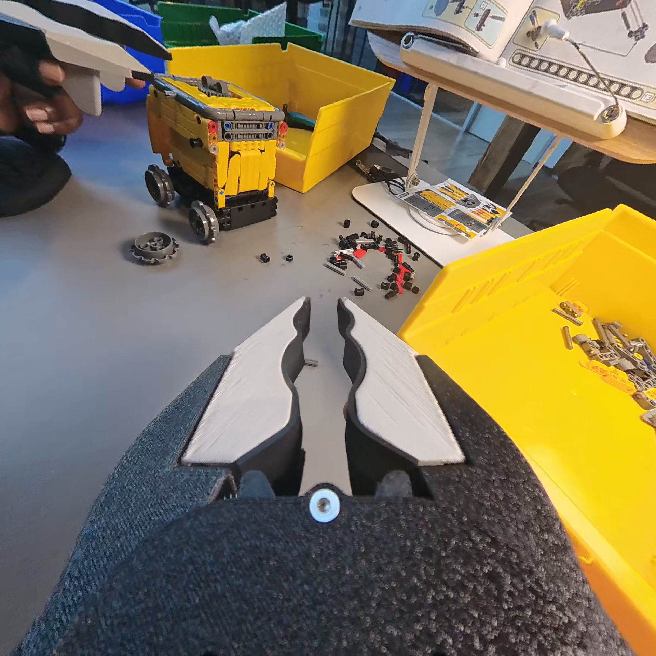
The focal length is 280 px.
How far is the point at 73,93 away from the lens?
23.7 centimetres

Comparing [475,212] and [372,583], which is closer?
[372,583]

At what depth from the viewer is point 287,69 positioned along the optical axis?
0.511 metres

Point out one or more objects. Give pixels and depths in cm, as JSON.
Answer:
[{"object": "sticker sheet", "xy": [454, 206], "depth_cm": 41.9}, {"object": "table", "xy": [89, 337], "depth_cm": 19.9}, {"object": "loose grey wheel", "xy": [154, 246], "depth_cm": 25.1}, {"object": "tiny pin", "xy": [311, 362], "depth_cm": 21.7}]

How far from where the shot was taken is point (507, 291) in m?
0.251

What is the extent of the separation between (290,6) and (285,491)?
3.786 m

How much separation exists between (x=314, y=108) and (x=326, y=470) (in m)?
0.634

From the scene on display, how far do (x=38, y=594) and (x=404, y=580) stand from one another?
18.0 cm

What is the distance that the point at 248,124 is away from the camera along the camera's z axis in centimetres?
24.8

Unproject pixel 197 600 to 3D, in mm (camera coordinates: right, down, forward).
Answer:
(-19, 40, 41)

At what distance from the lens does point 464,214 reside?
1.339ft

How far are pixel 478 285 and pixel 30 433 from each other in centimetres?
29.4

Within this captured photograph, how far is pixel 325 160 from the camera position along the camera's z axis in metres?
0.377

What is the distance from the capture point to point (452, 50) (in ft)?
0.855

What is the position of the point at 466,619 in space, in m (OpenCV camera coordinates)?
(0.020, 0.042, 0.039)

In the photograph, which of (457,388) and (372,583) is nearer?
(372,583)

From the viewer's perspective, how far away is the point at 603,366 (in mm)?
262

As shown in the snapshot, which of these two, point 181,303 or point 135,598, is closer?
point 135,598
